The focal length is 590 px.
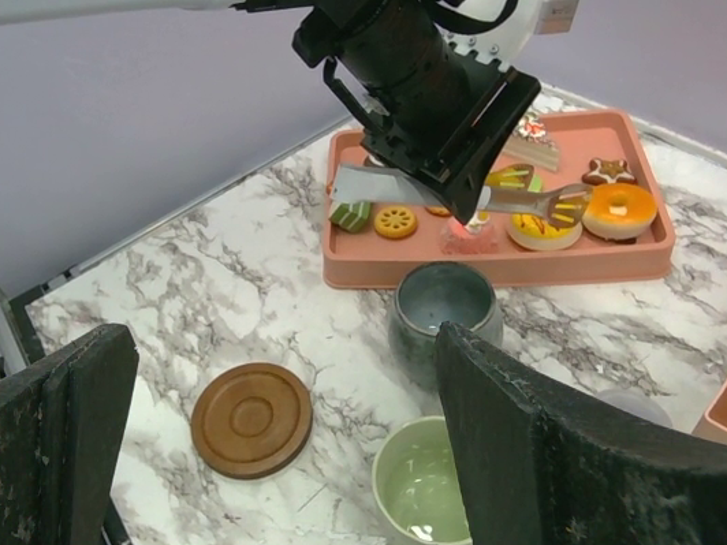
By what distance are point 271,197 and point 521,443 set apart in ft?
2.186

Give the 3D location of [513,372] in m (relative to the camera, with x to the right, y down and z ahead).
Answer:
(0.026, 0.018, 0.109)

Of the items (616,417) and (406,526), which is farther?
(406,526)

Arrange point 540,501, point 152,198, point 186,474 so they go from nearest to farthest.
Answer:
point 540,501 < point 186,474 < point 152,198

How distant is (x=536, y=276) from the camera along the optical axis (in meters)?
0.593

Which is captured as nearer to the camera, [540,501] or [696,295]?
[540,501]

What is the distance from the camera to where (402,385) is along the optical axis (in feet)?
1.769

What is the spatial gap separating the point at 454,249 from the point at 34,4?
0.437 metres

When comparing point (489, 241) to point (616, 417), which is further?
point (489, 241)

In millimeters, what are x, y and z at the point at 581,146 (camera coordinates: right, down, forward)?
(248, -145, 705)

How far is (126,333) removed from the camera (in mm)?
138

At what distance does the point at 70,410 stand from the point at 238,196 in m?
0.658

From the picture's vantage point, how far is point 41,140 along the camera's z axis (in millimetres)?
618

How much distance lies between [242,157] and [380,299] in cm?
33.4

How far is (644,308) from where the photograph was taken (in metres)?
0.571

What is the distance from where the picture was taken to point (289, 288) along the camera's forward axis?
2.062ft

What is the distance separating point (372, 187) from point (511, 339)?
0.221 m

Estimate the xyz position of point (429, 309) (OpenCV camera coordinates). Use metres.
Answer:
(0.054, 0.031, 0.504)

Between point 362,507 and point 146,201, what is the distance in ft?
1.586

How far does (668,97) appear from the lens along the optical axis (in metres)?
0.713

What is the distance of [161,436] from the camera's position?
0.526 metres

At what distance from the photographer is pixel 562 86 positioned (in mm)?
817

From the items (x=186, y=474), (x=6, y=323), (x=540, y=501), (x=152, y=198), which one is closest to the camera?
(x=540, y=501)
